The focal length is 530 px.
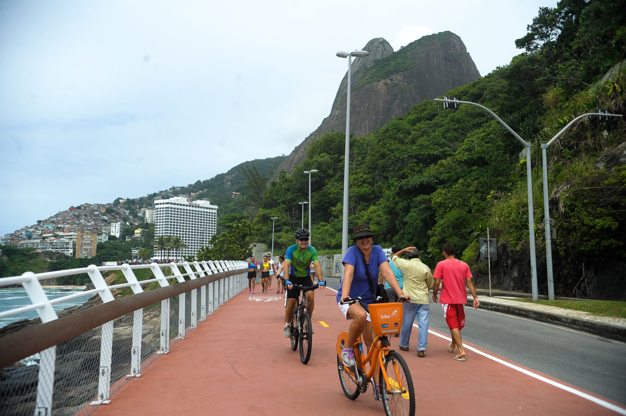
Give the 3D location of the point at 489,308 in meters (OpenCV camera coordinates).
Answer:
(6.08, 3.47, 18.26)

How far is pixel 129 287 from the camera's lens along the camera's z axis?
752cm

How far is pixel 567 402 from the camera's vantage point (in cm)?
557

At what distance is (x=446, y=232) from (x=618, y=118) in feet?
86.3

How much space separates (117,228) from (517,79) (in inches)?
1178

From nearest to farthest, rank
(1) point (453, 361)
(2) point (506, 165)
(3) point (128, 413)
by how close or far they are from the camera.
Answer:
(3) point (128, 413) → (1) point (453, 361) → (2) point (506, 165)

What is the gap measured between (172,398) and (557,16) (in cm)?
2925

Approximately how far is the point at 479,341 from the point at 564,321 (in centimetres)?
468

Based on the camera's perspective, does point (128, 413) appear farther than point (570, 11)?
No

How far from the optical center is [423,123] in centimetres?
7493

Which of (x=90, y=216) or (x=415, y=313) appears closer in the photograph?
(x=415, y=313)

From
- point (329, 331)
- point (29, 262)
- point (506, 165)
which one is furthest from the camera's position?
point (506, 165)

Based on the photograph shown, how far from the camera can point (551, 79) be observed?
33447mm

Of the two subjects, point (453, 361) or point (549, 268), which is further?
point (549, 268)

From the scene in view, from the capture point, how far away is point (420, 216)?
47.4m

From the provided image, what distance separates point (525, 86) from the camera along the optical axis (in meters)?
37.5

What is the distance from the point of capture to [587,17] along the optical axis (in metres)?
9.72

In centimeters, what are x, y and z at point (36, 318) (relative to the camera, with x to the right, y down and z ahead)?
(-231, 93, 440)

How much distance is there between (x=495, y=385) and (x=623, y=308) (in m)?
7.39

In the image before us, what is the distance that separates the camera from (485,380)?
665cm

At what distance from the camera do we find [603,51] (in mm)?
9970

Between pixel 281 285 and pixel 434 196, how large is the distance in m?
21.7

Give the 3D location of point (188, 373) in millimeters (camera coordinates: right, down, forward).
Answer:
(-1661, 2208, 7024)
